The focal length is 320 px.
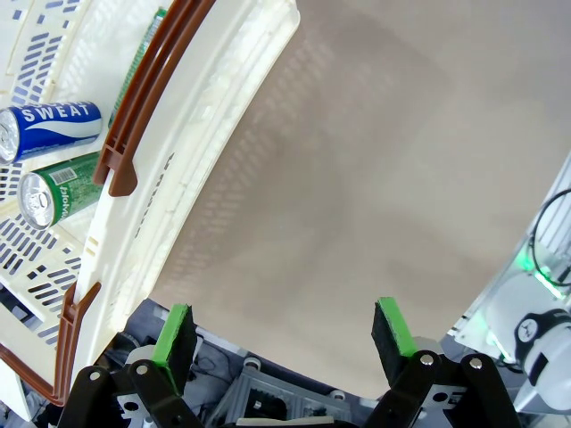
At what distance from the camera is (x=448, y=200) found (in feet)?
1.038

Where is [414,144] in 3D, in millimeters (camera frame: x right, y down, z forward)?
(131, -76, 301)

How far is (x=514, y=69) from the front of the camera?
25.9 centimetres

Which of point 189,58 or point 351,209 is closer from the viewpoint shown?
point 189,58

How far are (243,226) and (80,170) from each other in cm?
17.8

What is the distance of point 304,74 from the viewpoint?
0.289 metres

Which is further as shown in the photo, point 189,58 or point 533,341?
point 533,341

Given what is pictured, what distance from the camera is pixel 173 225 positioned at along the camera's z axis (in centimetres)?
31.5

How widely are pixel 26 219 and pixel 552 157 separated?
1.827 feet

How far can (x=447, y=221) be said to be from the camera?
1.064 ft

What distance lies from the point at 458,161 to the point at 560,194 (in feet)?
1.090

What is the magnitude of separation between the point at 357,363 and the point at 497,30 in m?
0.442

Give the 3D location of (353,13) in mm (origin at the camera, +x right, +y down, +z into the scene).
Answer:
(67, -199, 264)

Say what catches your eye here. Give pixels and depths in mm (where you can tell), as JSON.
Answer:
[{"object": "blue can", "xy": [53, 126], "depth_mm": 243}, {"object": "basket", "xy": [192, 152]}, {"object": "green can", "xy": [59, 191], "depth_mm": 221}]

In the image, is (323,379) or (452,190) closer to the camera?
(452,190)

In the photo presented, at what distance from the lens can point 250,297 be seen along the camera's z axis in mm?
377

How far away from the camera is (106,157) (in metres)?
0.123

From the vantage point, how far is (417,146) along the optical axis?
302mm
